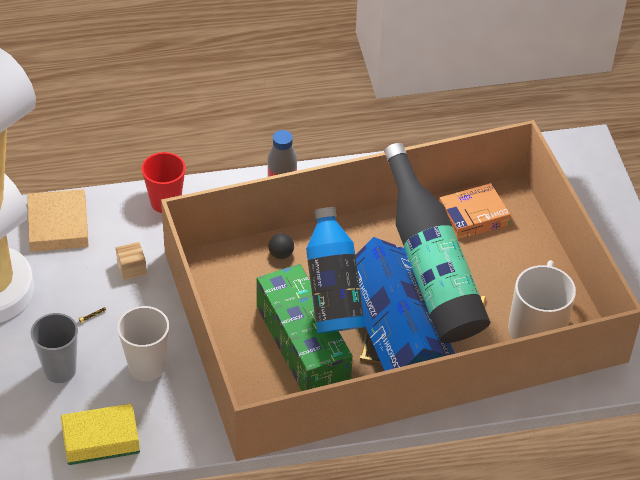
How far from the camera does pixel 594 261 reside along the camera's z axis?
245.1 cm

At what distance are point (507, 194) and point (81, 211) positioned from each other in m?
0.68

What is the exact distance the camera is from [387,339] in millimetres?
2352

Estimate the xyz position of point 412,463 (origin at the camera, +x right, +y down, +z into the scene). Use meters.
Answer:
(0.190, 0.460, 3.394)

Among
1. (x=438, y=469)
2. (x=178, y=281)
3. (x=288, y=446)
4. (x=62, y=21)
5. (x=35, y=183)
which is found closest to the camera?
(x=288, y=446)

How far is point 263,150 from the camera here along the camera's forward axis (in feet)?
13.04

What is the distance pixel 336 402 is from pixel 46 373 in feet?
1.40

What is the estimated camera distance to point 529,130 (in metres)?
2.59

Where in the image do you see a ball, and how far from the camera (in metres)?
(281,246), 2.503 metres

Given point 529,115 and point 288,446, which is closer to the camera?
point 288,446

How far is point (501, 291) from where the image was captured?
8.206ft

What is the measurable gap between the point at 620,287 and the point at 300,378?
48.0 centimetres

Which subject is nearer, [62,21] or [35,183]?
[35,183]

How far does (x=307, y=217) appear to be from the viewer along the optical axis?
2.57 meters

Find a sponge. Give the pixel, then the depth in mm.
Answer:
[100,434], 2274 mm

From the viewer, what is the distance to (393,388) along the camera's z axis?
7.475 feet

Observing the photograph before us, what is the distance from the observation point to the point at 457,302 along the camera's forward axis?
2305 millimetres

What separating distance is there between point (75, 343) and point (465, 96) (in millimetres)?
1997

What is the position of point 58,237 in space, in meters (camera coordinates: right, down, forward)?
(-0.400, -0.004, 2.521)
